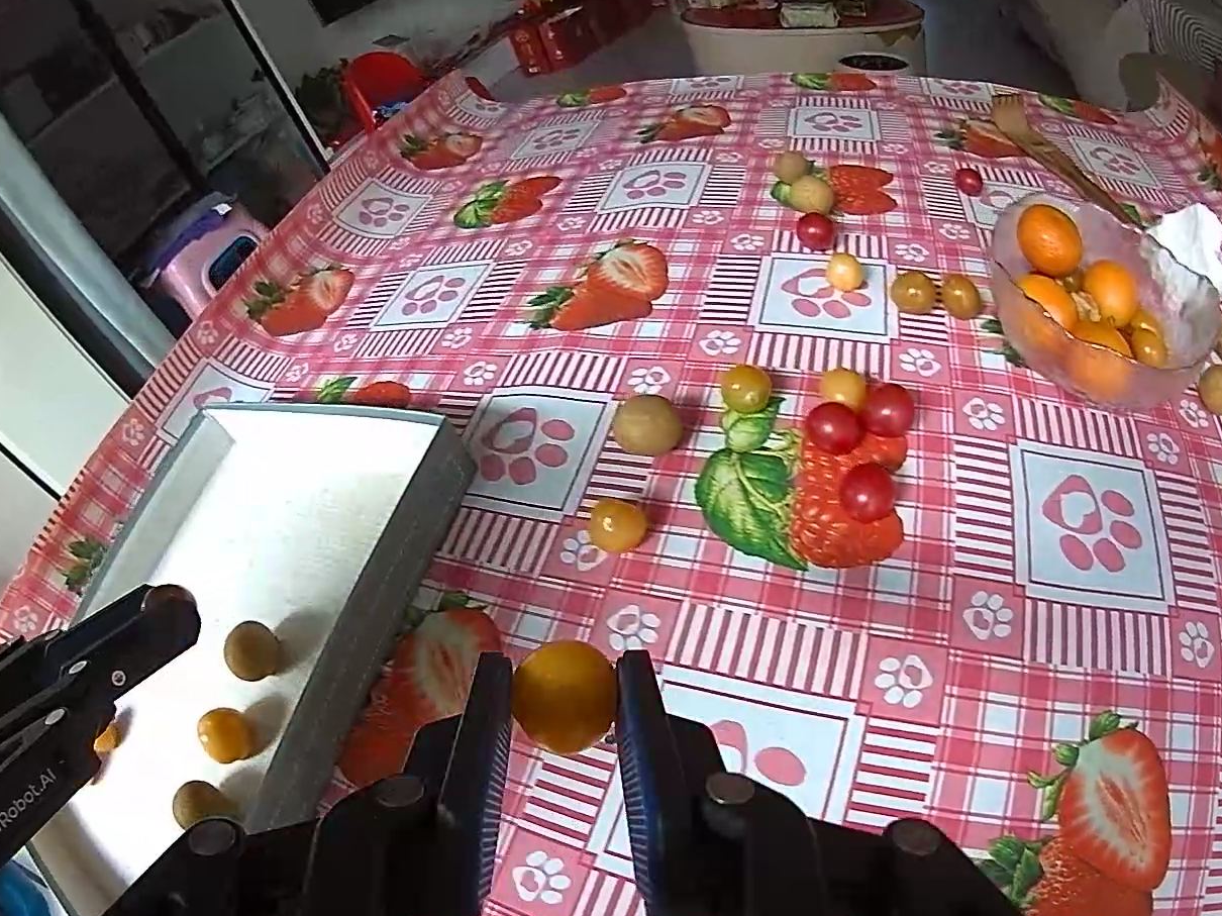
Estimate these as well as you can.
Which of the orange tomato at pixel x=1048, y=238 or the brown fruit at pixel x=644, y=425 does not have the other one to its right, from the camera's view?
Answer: The orange tomato.
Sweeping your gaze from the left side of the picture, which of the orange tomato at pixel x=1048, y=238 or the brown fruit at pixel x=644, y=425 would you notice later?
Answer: The orange tomato.
